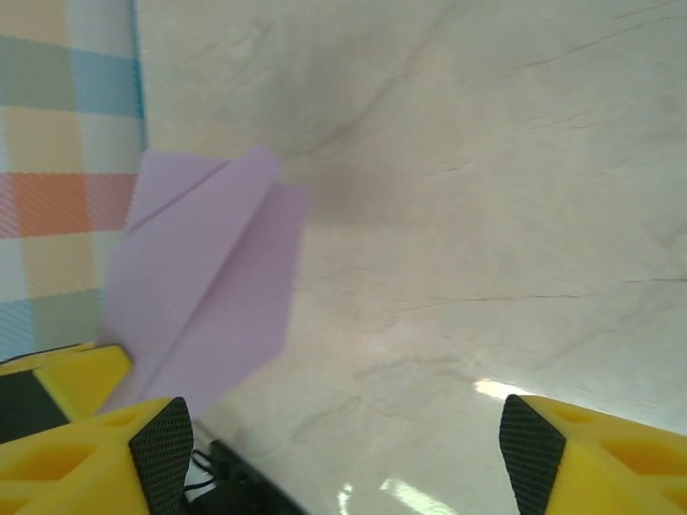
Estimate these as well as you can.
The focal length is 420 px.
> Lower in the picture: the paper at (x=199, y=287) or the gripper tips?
The gripper tips.
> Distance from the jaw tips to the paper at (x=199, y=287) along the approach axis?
12.5 centimetres.
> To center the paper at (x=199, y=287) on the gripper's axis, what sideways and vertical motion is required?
Left by 7.6 centimetres, down by 3.9 centimetres.
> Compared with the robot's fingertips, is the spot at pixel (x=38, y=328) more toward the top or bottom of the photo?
Top.
